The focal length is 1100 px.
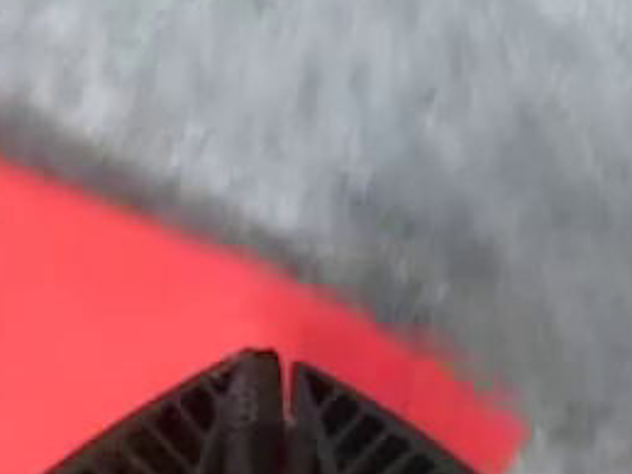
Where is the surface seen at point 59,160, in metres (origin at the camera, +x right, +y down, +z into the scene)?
(-0.031, -0.009, 0.136)

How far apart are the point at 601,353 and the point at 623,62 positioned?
38 mm

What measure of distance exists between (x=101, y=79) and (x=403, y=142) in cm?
3.8

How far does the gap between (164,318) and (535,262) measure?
0.158 ft

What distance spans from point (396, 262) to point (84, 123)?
0.04 meters

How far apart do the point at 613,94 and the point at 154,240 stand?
6.1 centimetres

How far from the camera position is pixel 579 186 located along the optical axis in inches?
5.53

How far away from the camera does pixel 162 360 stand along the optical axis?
139mm

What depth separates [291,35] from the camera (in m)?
0.13

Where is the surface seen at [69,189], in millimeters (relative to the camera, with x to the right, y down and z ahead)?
(-30, -6, 136)

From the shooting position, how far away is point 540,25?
13.6 centimetres

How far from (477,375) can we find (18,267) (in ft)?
0.20

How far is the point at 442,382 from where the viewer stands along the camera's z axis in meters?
0.14

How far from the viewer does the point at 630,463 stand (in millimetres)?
149

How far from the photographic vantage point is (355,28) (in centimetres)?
13.4

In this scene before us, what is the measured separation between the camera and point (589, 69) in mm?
137

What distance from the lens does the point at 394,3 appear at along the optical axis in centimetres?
13.4

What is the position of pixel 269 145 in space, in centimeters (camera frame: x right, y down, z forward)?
(-0.6, -1.1, 13.7)
